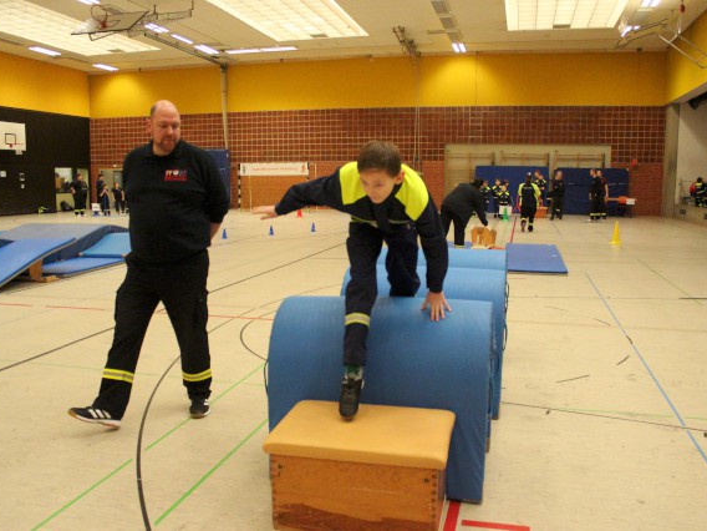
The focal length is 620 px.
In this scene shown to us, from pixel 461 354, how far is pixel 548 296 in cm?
535

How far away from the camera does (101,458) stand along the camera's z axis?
3328 mm

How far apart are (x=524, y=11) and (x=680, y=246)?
363 inches

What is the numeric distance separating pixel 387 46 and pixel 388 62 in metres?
1.65

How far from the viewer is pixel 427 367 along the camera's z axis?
111 inches

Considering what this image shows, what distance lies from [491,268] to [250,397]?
199cm

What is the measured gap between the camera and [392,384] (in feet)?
9.46

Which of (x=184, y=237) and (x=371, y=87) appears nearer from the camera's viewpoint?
(x=184, y=237)

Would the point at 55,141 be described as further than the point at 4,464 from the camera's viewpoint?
Yes

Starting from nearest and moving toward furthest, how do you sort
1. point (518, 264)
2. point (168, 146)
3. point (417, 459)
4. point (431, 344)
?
point (417, 459) → point (431, 344) → point (168, 146) → point (518, 264)

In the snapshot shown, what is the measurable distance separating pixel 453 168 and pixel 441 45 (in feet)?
15.7

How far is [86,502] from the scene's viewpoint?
2.86 metres

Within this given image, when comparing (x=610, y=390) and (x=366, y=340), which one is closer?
(x=366, y=340)

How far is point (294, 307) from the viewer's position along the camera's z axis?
3.14 metres

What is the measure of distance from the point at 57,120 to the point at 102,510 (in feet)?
89.0

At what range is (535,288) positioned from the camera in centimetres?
829

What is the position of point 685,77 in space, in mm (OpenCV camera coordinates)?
(10608, -5989, 19863)

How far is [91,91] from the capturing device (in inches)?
1111

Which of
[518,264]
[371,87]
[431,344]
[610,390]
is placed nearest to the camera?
[431,344]

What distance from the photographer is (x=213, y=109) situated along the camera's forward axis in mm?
26922

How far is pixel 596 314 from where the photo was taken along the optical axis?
22.0ft

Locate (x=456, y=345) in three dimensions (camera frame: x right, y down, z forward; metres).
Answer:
(0.46, 0.36, 2.81)

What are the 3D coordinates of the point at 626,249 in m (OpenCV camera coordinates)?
(5.57, -0.32, 12.66)
